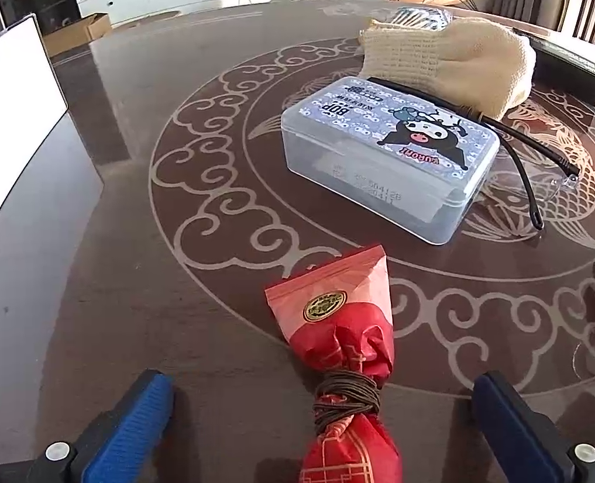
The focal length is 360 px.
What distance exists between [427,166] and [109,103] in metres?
0.268

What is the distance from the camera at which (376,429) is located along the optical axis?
0.276 feet

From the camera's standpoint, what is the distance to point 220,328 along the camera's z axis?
13.2cm

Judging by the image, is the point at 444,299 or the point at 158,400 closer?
the point at 158,400

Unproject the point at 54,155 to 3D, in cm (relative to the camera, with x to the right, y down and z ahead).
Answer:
(-18.7, -7.0, 22.6)

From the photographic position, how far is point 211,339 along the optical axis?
129 mm

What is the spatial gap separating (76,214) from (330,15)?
0.370 metres

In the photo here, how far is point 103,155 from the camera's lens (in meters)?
0.214

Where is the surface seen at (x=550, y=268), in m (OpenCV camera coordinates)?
(0.119, 0.010, 0.140)

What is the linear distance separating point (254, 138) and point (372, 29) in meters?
0.113

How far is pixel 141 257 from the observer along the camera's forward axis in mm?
157

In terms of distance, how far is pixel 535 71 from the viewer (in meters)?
0.269

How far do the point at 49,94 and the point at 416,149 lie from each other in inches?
11.87

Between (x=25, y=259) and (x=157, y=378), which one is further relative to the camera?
(x=25, y=259)

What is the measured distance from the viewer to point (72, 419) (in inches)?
4.26

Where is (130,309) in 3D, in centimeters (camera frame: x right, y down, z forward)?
(-7.1, 2.7, 13.9)

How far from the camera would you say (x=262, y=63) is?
11.15 inches

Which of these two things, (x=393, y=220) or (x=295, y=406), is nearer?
(x=295, y=406)

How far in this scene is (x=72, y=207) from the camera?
185mm

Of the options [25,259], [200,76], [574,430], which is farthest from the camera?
[200,76]

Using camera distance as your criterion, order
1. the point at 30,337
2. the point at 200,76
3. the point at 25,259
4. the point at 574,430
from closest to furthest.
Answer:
the point at 574,430 → the point at 30,337 → the point at 25,259 → the point at 200,76

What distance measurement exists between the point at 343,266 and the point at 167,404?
78mm
